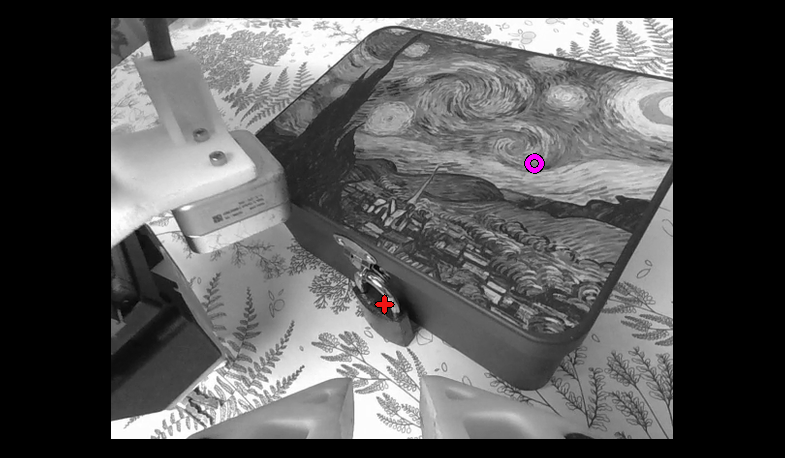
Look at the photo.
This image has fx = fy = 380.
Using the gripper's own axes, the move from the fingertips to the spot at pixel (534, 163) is 5.8 cm right, 4.0 cm up and 7.6 cm forward.
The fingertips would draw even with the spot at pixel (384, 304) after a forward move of 7.8 cm.
